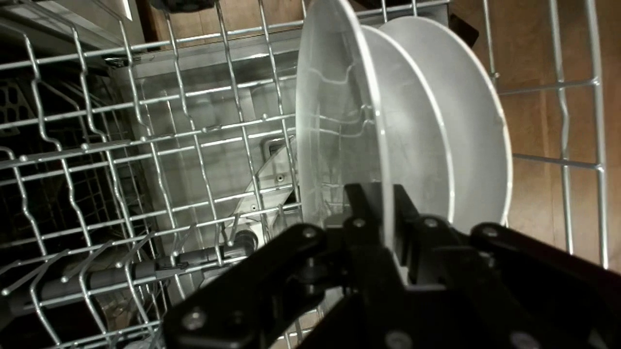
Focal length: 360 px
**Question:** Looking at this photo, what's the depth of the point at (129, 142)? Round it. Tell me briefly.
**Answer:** The distance between the lens and the point at (129, 142) is 34 cm.

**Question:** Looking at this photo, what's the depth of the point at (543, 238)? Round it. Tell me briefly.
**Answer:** The distance between the lens and the point at (543, 238) is 105 cm.

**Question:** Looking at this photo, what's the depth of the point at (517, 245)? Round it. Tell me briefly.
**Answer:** The distance between the lens and the point at (517, 245) is 11 cm.

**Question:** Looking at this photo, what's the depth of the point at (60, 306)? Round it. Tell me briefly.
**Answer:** The distance between the lens and the point at (60, 306) is 33 cm.

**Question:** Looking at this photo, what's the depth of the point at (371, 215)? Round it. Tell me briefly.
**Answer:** The distance between the lens and the point at (371, 215) is 14 cm.

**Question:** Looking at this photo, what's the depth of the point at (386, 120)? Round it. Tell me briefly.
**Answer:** The distance between the lens and the point at (386, 120) is 24 cm.

